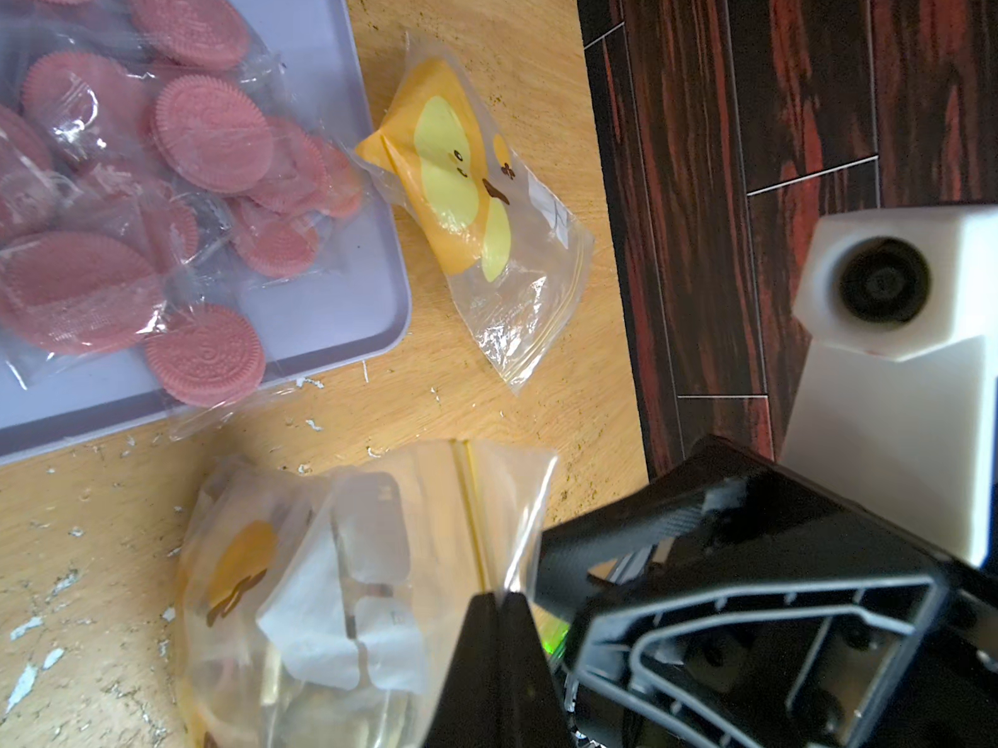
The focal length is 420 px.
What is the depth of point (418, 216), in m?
0.242
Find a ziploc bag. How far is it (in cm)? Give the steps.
Position in the image: (510, 245)
Endpoints: (392, 101), (563, 328)
Span in pixels = sqrt((563 - 392)^2 + (328 - 101)^2) = 284 px
Actual span ≈ 19.5 cm
Depth = focal length * actual span / span in pixels = 420 * 19.5 / 284 = 28.8 cm
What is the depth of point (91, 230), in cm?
16.3
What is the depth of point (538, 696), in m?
0.065
